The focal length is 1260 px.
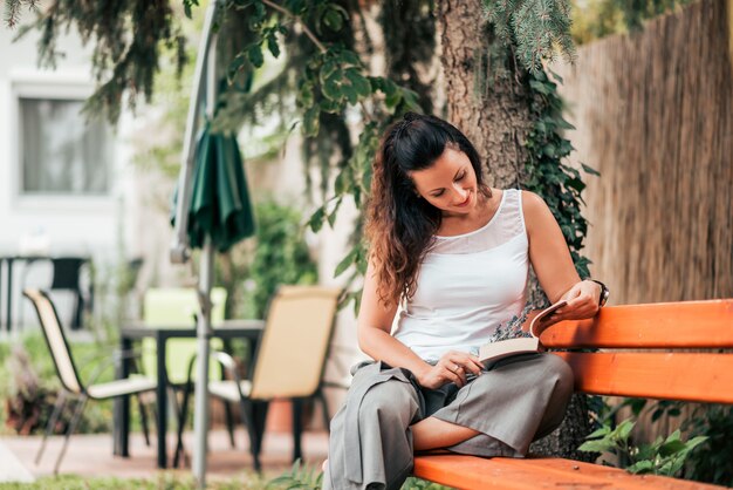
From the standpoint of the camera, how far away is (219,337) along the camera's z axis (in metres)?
7.13

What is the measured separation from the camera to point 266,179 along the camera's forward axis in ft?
39.0

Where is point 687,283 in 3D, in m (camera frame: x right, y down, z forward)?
(1.29, 0.15, 5.05)

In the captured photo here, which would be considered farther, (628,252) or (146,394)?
(146,394)

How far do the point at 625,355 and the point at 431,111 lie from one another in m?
2.60

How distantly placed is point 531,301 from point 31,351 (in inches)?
308

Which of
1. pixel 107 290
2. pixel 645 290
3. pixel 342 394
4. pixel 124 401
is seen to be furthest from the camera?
pixel 107 290

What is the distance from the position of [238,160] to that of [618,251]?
1970 millimetres

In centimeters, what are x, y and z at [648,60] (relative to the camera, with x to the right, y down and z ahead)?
(122, -80, 545)

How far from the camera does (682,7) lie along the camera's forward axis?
217 inches

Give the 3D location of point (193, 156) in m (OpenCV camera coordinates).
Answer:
(-0.78, -0.40, 5.72)

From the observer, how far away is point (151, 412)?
9.46 m

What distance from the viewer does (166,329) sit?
6.98m

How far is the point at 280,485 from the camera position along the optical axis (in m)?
5.58

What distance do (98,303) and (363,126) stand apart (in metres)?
7.59

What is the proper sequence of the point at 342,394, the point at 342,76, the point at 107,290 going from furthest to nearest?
1. the point at 107,290
2. the point at 342,394
3. the point at 342,76

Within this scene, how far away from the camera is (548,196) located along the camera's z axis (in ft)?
13.7

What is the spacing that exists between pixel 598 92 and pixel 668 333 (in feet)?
9.63

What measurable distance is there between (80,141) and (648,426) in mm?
10646

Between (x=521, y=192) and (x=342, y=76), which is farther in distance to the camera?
(x=342, y=76)

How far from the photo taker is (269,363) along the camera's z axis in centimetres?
669

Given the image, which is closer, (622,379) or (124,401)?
(622,379)

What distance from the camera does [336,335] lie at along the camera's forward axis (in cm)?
917
